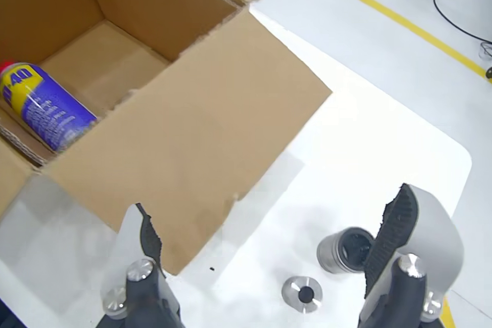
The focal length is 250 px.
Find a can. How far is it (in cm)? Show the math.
Pixel: (43, 106)
Edge pixels: (24, 121), (58, 83)
Size in pixels = sqrt((58 - 24)^2 + (121 - 83)^2) = 51 px
Actual size ≈ 6.0 cm
Distance from the camera = focal length * actual size / size in pixels = 250 * 6.0 / 51 = 29.4 cm
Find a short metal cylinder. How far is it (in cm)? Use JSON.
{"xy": [340, 249], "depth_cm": 26.6}
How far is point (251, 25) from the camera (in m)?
0.235
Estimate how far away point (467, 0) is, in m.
1.807
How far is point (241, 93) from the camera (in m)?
0.218
